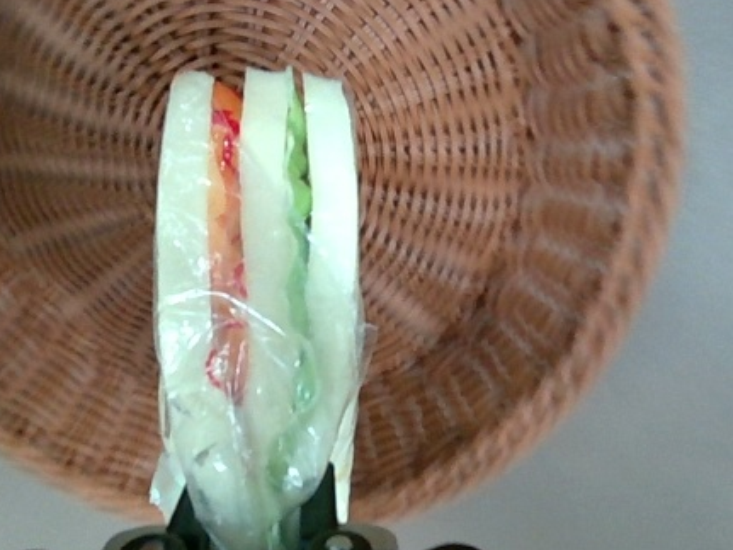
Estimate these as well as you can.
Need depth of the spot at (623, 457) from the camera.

31.3 centimetres

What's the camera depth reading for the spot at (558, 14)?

20.9 centimetres

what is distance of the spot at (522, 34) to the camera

23.0 centimetres

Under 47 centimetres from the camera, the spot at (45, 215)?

yes

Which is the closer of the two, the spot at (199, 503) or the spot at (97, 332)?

the spot at (199, 503)

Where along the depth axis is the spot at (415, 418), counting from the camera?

26.8 centimetres

